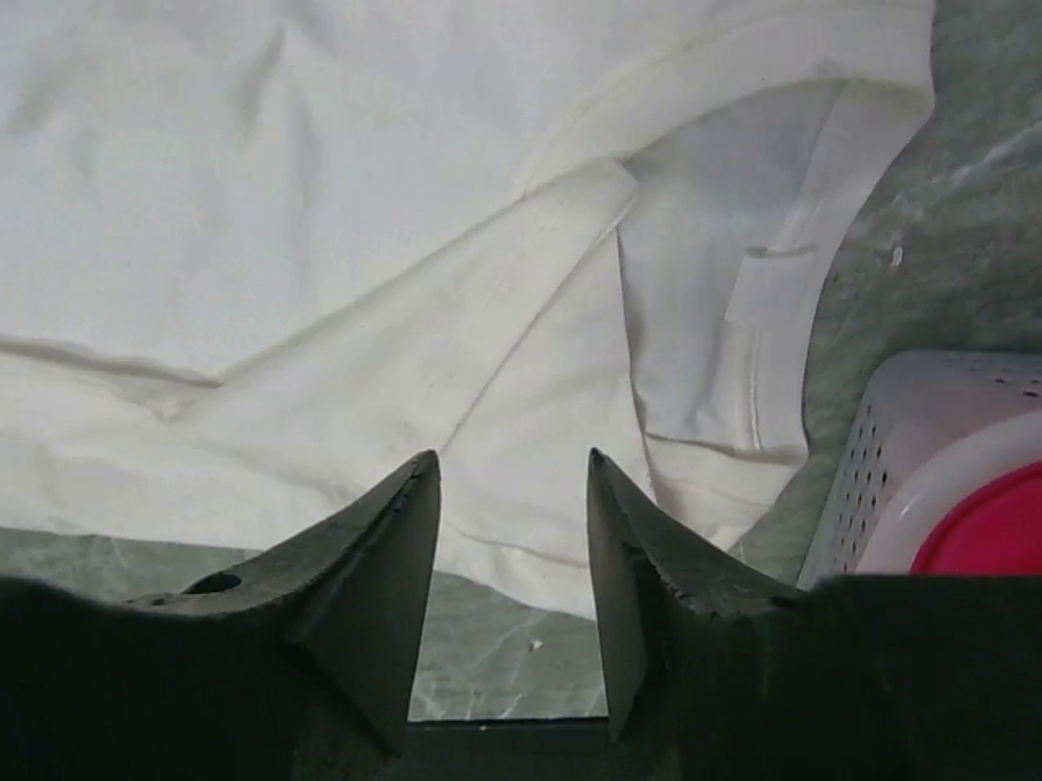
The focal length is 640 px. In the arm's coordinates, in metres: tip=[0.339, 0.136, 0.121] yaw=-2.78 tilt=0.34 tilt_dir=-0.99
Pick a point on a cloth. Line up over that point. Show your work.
Cloth: pixel (323, 239)
Going straight down, the gripper lands at: (544, 285)
Gap right in the image: about -0.083 m
Gap up in the image: about 0.016 m
Image right, in the arm's axes = (cos(yaw), sin(yaw)) = (cos(-2.78), sin(-2.78)) = (-0.935, -0.354)
Image up, in the arm's axes = (-sin(yaw), cos(yaw)) = (0.354, -0.935)
Move = gap right * image right + gap up * image up = -0.083 * (-0.935, -0.354) + 0.016 * (0.354, -0.935) = (0.083, 0.014) m
Target = tip + move = (0.339, 0.136) + (0.083, 0.014) = (0.422, 0.150) m
Length of the move = sqrt(0.083^2 + 0.014^2) = 0.084 m
Lined up to begin with (within 0.02 m)? 0.084 >= 0.02, so no
